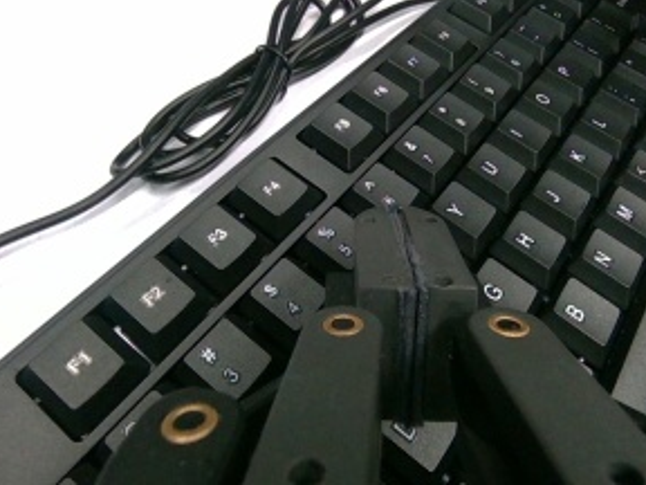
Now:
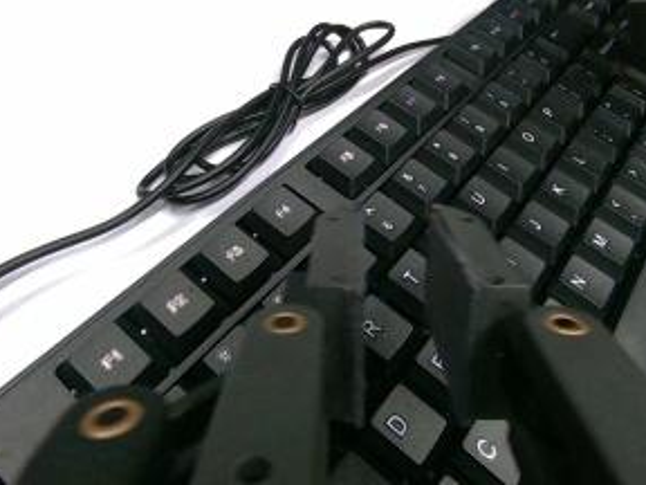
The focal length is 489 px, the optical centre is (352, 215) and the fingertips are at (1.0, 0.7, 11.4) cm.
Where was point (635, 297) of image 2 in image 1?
out of view
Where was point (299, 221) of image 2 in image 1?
[290, 198]
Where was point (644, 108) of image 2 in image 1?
out of view
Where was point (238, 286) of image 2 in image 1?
[223, 274]
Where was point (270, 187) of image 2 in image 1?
[257, 161]
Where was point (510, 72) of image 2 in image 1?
[521, 28]
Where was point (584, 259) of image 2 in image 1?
[608, 233]
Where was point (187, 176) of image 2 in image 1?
[165, 151]
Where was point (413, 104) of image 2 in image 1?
[415, 64]
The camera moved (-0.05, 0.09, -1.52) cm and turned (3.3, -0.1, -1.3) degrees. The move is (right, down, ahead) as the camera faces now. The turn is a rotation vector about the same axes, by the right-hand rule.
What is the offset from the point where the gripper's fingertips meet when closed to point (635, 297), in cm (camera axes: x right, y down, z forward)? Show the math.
Same point in image 1: out of view, so can't triangulate
Depth: about 14.1 cm
Right of the camera = (x - centre x) * depth / focal length = (635 - 352) * 14.1 / 489 = 8.2 cm
Down from the camera = (y - centre y) * depth / focal length = (297 - 215) * 14.1 / 489 = 2.4 cm
From the fingertips = (right, down, depth) - fingertips = (8.2, 2.4, 14.1) - (1.0, 0.7, 11.4) = (7.2, 1.7, 2.7) cm
Is that point where the fingertips would close? no
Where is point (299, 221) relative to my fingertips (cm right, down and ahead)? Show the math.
Same point in image 1: (290, 198)
Lens distortion: small
Corrected for the turn = (290, 198) rotated by (-3.3, 0.1, 1.3) degrees = (291, 225)
Disparity in x = 291 - 299 = -8 px, too small to triangulate
Depth: about 13.7 cm
Right of the camera = (x - centre x) * depth / focal length = (299 - 352) * 13.7 / 489 = -1.5 cm
Down from the camera = (y - centre y) * depth / focal length = (221 - 215) * 13.7 / 489 = 0.2 cm
From the fingertips = (right, down, depth) - fingertips = (-1.5, 0.2, 13.7) - (1.0, 0.7, 11.4) = (-2.5, -0.5, 2.3) cm
Is that point where the fingertips would close? no
